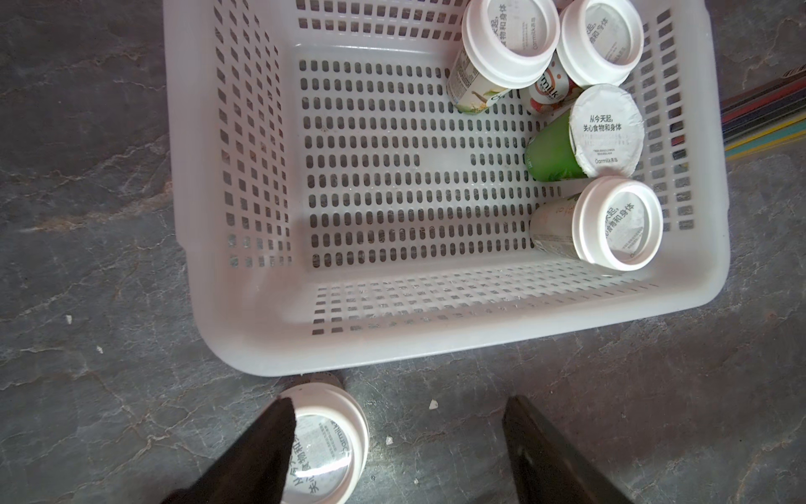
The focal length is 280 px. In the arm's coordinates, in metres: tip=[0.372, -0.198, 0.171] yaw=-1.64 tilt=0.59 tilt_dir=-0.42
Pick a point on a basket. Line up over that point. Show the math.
Basket: pixel (357, 200)
Where the gripper would land: (377, 362)
Gap right in the picture ≈ -0.004 m
Gap up in the picture ≈ 0.104 m
Picture right, in the arm's axes = (cos(yaw), sin(yaw)) = (cos(-1.64), sin(-1.64)) = (-0.069, -0.998)
Picture up, in the arm's axes = (-sin(yaw), cos(yaw)) = (0.998, -0.069)
Move = gap right × picture right + gap up × picture up = -0.004 × (-0.069, -0.998) + 0.104 × (0.998, -0.069) = (0.104, -0.003) m
Goal = tip + move = (0.372, -0.198) + (0.104, -0.003) = (0.476, -0.201) m
Length of the move = √(0.104² + (-0.003)²) = 0.104 m
Already lined up (within 0.02 m)? 0.104 ≥ 0.02, so no
